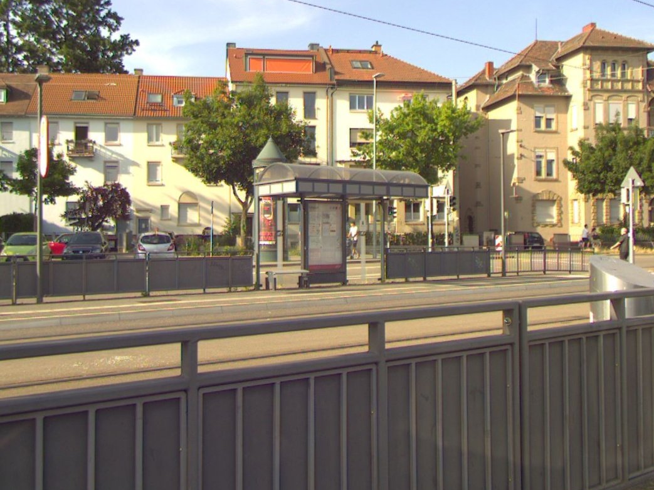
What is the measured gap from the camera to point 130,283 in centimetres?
1354

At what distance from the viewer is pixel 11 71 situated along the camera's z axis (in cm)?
4791

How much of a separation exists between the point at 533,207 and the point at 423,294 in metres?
42.5

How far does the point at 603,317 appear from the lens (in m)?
4.07

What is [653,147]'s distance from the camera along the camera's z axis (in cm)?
4529

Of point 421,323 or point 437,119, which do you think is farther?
point 437,119

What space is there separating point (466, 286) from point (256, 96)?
83.6 feet

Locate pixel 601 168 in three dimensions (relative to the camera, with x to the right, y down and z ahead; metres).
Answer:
(18.56, -5.07, 44.46)

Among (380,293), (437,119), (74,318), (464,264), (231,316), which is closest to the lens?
(74,318)

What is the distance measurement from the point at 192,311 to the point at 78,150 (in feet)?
126

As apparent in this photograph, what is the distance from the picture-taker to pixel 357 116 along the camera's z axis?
50.2 metres

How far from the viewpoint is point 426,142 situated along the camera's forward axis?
1586 inches

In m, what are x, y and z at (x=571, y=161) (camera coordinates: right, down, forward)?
(17.12, -5.69, 45.76)

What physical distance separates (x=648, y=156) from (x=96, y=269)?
132 feet

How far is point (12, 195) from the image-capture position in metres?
44.3

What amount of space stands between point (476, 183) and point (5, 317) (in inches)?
2071

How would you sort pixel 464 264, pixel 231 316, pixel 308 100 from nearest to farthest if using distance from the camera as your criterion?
pixel 231 316 → pixel 464 264 → pixel 308 100

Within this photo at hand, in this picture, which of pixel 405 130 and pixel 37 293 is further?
pixel 405 130

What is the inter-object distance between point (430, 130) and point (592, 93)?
21.4m

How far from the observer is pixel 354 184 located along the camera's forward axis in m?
15.1

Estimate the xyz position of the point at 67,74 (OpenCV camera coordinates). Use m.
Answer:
(-21.48, -13.53, 48.48)

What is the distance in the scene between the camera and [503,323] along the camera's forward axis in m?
10.3

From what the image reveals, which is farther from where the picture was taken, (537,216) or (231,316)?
(537,216)
